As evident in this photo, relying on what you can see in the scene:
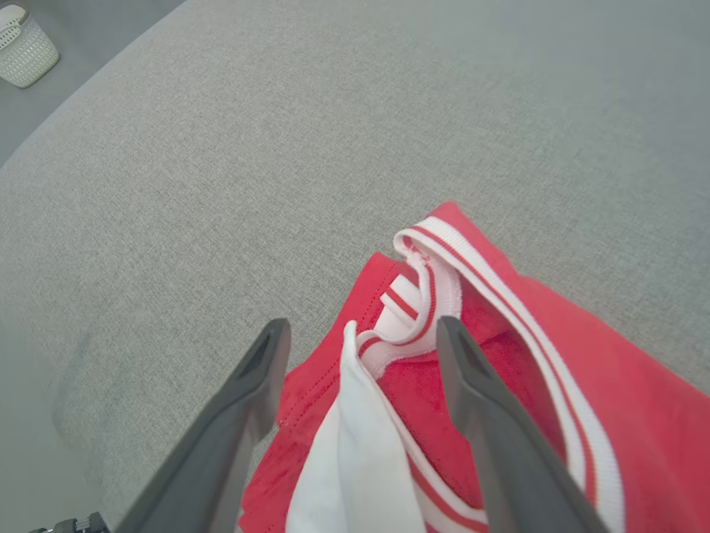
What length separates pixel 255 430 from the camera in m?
0.076

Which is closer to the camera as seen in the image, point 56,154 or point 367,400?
point 367,400

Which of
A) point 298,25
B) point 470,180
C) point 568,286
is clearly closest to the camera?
point 568,286

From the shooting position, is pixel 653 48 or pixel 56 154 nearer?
pixel 653 48

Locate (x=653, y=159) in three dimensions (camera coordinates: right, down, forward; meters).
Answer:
(0.159, -0.057, 0.189)

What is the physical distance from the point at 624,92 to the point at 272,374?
260 millimetres

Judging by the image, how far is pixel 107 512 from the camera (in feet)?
0.602

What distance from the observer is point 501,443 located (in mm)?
66

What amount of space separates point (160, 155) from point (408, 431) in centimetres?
26.8

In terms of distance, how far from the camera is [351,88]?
0.266 meters

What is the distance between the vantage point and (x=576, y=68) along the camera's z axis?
0.763 feet

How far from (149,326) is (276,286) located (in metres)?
0.085

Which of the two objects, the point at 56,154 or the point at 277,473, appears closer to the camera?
the point at 277,473

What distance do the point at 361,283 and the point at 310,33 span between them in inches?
10.20

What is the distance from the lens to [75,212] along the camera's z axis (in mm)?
287

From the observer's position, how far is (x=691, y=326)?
0.491 feet

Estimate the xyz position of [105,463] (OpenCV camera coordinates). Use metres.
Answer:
(-0.135, 0.107, 0.195)

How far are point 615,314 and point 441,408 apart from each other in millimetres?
88

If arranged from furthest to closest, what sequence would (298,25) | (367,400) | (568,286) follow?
(298,25), (568,286), (367,400)

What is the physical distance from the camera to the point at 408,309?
0.508 feet

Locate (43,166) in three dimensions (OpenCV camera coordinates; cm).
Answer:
(-28.8, -9.2, 33.0)

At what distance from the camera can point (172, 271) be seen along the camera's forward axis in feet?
0.756

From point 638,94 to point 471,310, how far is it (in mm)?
188
